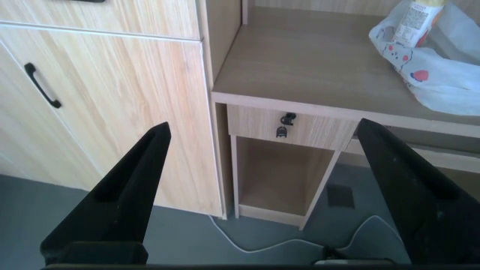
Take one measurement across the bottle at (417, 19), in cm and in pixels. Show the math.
Physical span ≈ 6.2 cm
Endpoints: (406, 13), (431, 27)
Apparent span = √((431 - 406)² + (27 - 13)²) = 29 px
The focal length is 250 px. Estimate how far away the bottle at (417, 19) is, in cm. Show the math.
Depth = focal length × physical span / apparent span = 250 × 6.2 / 29 = 53.4 cm
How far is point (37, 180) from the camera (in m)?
1.002
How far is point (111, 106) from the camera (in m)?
0.572
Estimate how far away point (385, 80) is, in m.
0.531
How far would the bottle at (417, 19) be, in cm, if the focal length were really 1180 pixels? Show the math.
Depth = focal length × physical span / apparent span = 1180 × 6.2 / 29 = 252.3 cm
